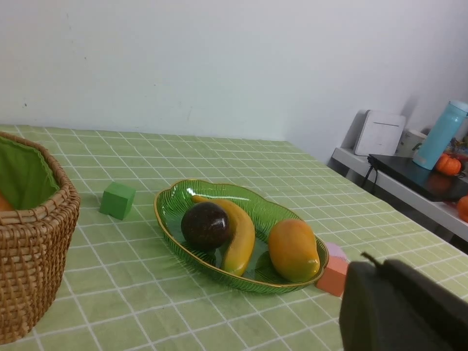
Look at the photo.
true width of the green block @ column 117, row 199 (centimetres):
4.0
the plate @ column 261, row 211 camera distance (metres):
0.709
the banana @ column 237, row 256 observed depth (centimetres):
53.0
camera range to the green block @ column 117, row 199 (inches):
23.3
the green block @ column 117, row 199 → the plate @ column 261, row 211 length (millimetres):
240
